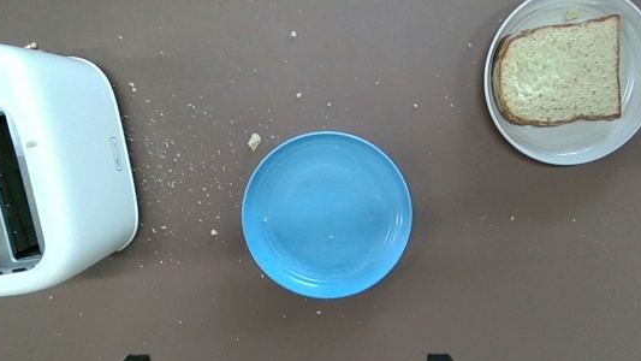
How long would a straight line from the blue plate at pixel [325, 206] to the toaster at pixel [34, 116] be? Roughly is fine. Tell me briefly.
Roughly 12 inches in a straight line.
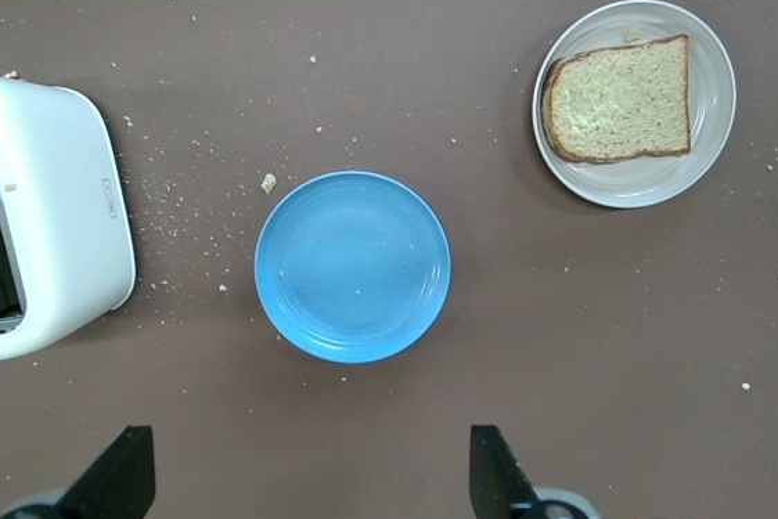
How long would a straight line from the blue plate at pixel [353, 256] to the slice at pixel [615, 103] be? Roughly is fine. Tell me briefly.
Roughly 12 inches in a straight line.
